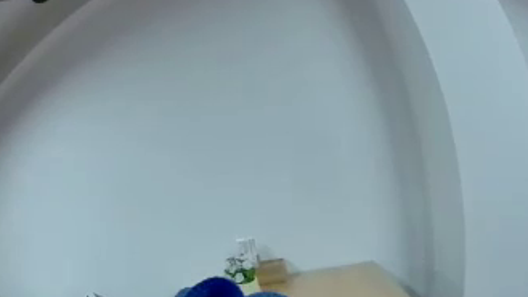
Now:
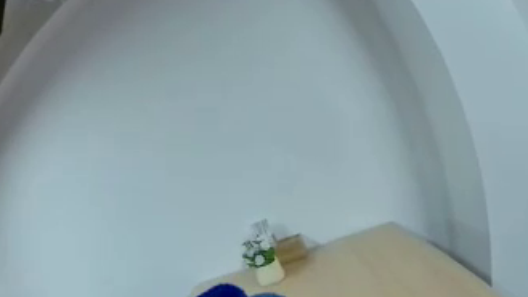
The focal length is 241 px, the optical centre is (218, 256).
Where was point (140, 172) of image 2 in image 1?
[142, 172]
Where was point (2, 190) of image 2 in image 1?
[5, 162]
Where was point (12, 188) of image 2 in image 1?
[15, 163]
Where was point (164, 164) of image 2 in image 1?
[166, 169]
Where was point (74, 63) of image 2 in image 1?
[98, 54]
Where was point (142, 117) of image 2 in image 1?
[153, 120]
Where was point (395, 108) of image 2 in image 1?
[395, 154]
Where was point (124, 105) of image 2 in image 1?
[138, 104]
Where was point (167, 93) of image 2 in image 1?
[181, 102]
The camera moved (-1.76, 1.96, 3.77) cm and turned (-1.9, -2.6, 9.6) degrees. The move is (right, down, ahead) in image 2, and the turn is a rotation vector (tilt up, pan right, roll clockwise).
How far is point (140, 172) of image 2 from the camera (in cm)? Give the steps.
Same point in image 1: (142, 172)
Lens distortion: small
With the camera's turn undone = (142, 172) rotated by (1.9, 2.6, -9.6) degrees = (140, 177)
Parallax in y = 177 - 172 = 5 px, too small to triangulate
Depth ≈ 119.9 cm
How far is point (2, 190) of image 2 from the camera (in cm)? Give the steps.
Same point in image 1: (5, 162)
Lens distortion: too large to triangulate
Depth ≈ 158.5 cm
